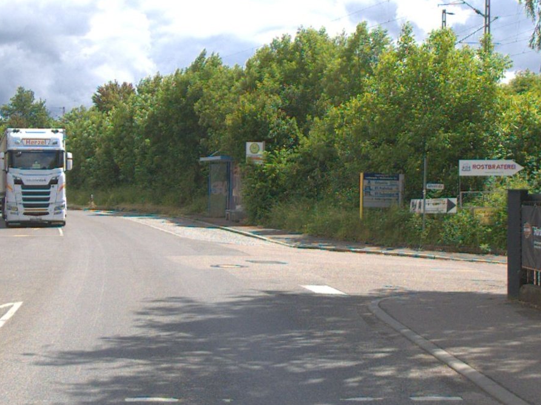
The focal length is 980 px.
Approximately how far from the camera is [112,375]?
7906 millimetres

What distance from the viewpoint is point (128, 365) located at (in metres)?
8.46

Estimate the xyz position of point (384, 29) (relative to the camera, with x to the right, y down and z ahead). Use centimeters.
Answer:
(433, -630, 3767)

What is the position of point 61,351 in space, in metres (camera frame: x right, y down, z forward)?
(-1.95, 1.33, 9.09)

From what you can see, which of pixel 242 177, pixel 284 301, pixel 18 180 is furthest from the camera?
pixel 242 177

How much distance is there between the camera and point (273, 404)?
701 centimetres

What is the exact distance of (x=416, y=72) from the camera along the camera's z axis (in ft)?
103

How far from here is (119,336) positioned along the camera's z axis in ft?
33.5

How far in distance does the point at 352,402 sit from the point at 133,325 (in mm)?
4326

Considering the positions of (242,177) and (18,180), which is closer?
(18,180)

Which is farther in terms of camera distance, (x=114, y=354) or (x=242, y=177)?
(x=242, y=177)

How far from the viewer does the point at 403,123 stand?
1312 inches

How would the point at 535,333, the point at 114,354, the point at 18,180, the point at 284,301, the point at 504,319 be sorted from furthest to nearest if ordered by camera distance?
the point at 18,180 → the point at 284,301 → the point at 504,319 → the point at 535,333 → the point at 114,354

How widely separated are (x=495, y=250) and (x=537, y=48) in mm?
12266

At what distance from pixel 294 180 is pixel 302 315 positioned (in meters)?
28.1

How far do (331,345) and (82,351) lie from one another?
2.37m

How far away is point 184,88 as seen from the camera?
191 feet

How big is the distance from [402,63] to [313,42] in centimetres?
1294

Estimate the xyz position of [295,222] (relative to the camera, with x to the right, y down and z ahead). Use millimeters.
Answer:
(946, 741, 38072)

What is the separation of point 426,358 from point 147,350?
2.58 meters

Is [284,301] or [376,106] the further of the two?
[376,106]

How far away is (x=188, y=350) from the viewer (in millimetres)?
9313

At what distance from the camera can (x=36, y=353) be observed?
8.99 meters
